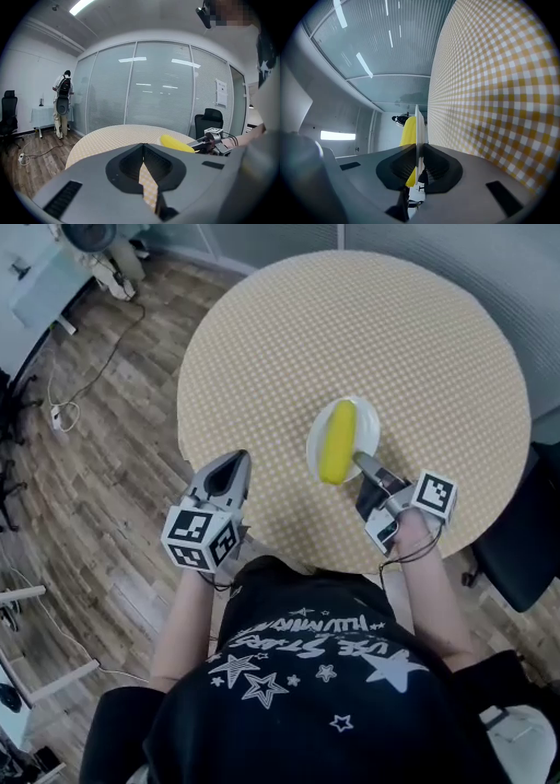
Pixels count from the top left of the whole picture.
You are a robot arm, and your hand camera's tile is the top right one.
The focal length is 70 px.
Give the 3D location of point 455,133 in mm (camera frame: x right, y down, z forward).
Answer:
(125, 78, 216)

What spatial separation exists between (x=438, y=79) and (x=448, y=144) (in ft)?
1.372

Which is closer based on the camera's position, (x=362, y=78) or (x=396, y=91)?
(x=362, y=78)

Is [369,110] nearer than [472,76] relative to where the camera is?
No

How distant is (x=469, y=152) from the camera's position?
131 millimetres

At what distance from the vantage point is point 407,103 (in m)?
1.963

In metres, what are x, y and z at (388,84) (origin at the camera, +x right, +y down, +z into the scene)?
(-0.613, -0.515, 1.126)

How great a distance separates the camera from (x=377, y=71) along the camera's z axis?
0.822m

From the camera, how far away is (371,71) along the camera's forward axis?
0.795 meters

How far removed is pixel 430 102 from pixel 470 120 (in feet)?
1.829

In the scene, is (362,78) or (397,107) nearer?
(362,78)

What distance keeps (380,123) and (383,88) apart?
7.523 ft

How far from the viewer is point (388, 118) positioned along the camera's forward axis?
2.996m

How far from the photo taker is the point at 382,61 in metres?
0.672

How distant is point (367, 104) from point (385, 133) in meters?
1.513

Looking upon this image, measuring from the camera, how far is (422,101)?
1.765m

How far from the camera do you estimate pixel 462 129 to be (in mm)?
178

